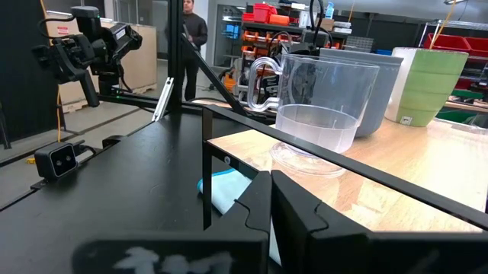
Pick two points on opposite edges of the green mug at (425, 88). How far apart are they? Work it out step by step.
Physical span ≈ 10.3 cm
Edge pixels: (421, 125), (430, 50)
Span in the image = sqrt((430 - 421)^2 + (125 - 50)^2) = 76 px
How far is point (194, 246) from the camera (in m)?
0.03
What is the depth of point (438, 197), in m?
0.11
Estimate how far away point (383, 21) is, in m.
3.48
